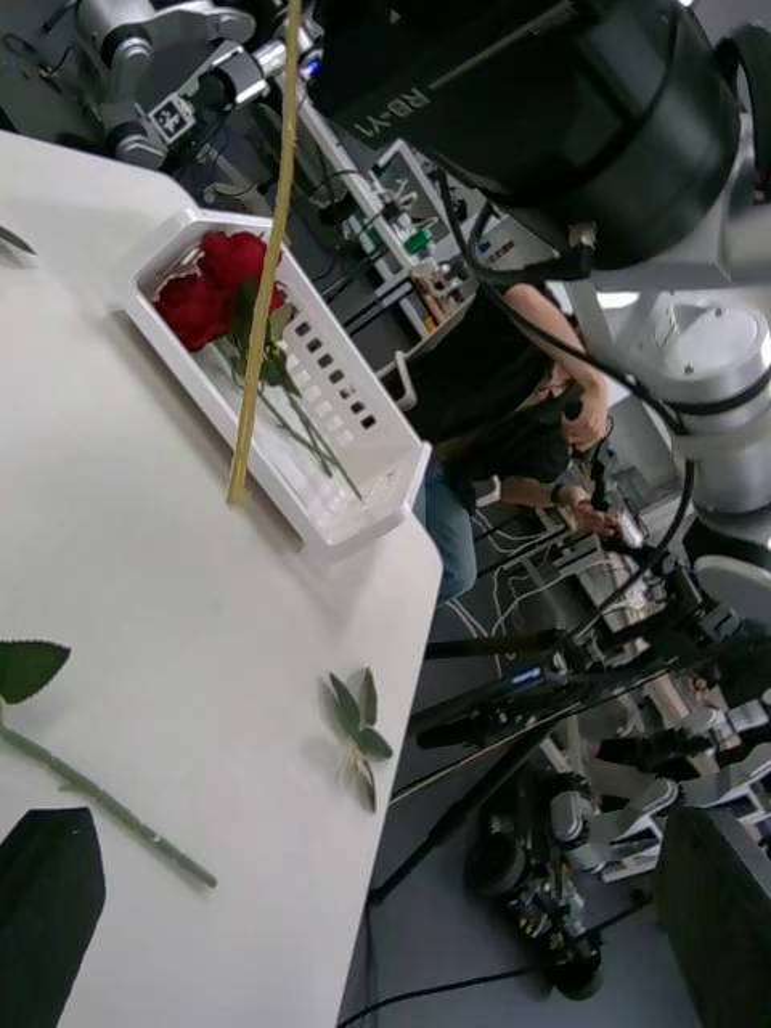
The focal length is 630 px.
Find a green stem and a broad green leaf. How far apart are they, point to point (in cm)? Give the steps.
Green stem: pixel (73, 779), depth ≈ 34.8 cm
Broad green leaf: pixel (23, 672), depth ≈ 30.4 cm
Difference in the image plane ≈ 7.1 cm
Depth difference = 34.8 − 30.4 = 4.4 cm
Straight-line distance = √(difference in the image plane² + depth difference²) = √(7.1² + 4.4²) = 8.4 cm
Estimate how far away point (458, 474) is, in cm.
173.5
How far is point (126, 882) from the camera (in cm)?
34.4
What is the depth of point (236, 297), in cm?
63.8
